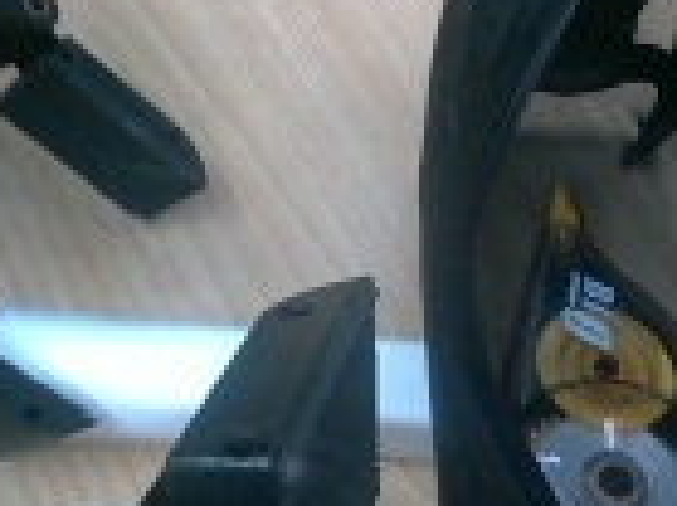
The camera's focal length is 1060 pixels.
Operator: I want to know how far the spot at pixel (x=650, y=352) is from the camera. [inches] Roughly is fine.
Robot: 9
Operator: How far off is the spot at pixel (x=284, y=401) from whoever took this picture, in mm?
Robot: 80
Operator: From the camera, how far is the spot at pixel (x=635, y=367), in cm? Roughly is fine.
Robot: 22
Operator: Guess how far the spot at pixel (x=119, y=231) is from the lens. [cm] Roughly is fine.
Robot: 25
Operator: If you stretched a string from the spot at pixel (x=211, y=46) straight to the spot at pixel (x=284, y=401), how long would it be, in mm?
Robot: 223
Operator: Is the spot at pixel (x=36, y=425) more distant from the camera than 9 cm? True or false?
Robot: true
